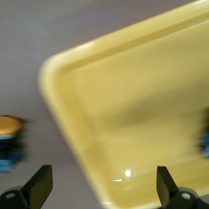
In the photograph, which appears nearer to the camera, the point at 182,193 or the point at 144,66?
the point at 182,193

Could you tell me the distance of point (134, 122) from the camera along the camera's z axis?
25.8 centimetres

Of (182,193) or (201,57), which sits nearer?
(182,193)

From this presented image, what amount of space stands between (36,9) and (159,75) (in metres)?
0.171

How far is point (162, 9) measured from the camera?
20.5 cm

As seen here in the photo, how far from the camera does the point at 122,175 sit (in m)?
0.292

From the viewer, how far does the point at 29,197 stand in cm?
11.6

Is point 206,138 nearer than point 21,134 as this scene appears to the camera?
Yes

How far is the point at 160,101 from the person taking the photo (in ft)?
0.801

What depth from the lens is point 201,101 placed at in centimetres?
24.1

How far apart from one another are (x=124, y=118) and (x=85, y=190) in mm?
152

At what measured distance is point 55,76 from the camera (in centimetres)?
22.3

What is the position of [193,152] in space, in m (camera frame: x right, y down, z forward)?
(0.141, 0.076, 0.270)

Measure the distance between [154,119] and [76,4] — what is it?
0.179 metres

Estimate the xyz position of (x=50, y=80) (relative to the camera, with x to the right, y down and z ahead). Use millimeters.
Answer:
(-64, -28, 218)

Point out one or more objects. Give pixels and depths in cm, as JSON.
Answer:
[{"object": "yellow tray", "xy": [154, 86], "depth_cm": 23.7}]

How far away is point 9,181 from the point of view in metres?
0.310

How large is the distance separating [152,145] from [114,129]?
6.6cm
